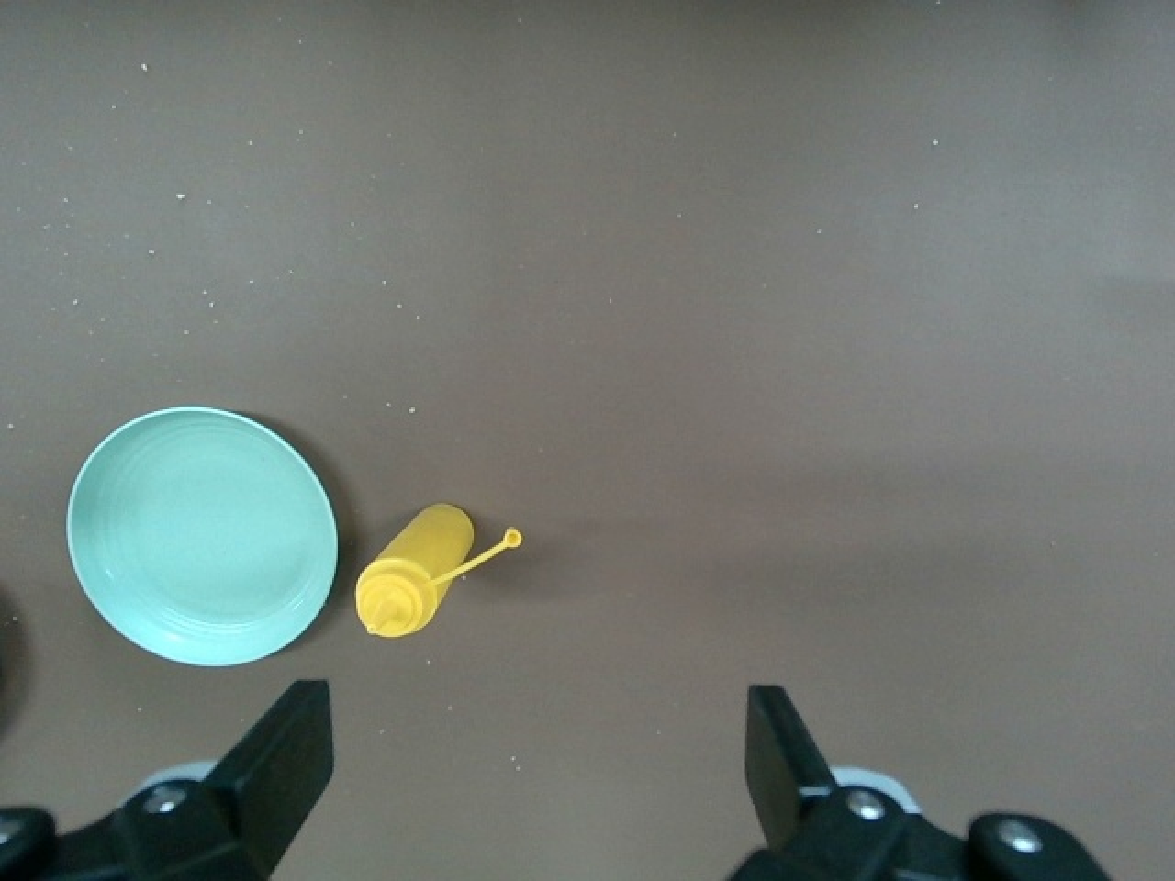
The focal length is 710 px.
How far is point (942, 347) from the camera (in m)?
0.53
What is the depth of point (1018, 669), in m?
0.58
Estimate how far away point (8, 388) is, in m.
0.53
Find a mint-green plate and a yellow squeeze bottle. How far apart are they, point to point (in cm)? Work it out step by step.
Mint-green plate: at (202, 533), depth ≈ 54.2 cm
Yellow squeeze bottle: at (401, 588), depth ≈ 40.3 cm
Gap in the image plane ≈ 19.1 cm
Depth gap = 54.2 − 40.3 = 13.9 cm
Distance = √(gap in the image plane² + depth gap²) = √(19.1² + 13.9²) = 23.6 cm
